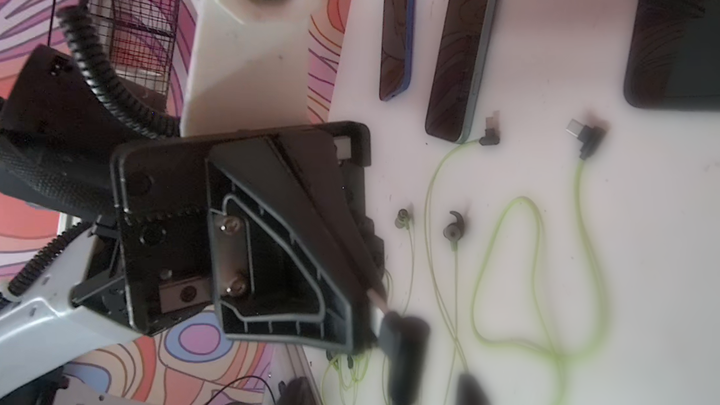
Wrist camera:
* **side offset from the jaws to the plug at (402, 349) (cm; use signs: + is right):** +0.4
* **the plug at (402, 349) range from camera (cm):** 10.4
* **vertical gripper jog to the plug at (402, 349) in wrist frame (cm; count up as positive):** +0.2
